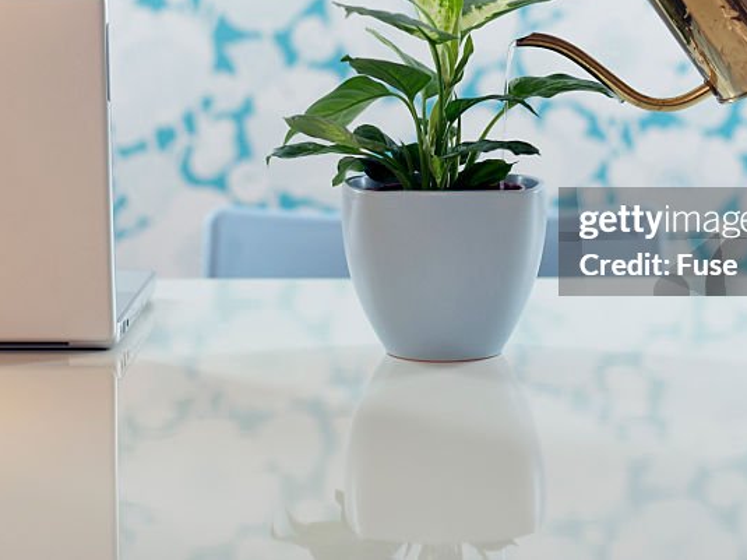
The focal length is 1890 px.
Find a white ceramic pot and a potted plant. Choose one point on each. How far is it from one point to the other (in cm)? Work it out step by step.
White ceramic pot: at (443, 266), depth ≈ 125.6 cm
Potted plant: at (433, 173), depth ≈ 129.0 cm
Difference across the image ≈ 6.1 cm
Depth difference = 129.0 - 125.6 = 3.4 cm
Distance = sqrt(difference across the image^2 + depth difference^2) = sqrt(6.1^2 + 3.4^2) = 7.0 cm
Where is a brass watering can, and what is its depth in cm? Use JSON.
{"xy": [723, 2], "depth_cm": 126.7}
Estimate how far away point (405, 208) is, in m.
1.26
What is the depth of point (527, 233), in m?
1.27
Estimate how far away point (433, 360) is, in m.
1.28
